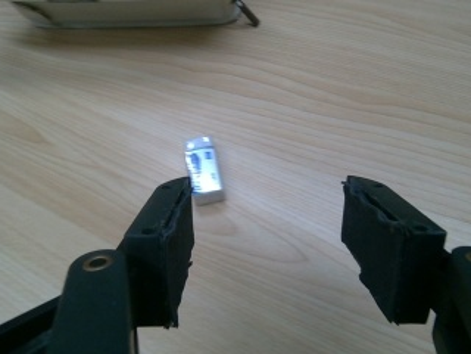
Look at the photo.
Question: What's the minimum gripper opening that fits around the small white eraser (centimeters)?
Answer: 1.7

